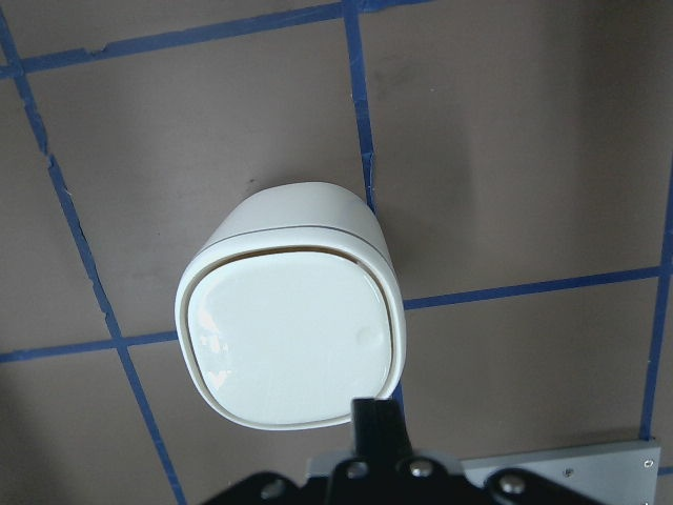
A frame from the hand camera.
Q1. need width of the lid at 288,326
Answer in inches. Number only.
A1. 4.5

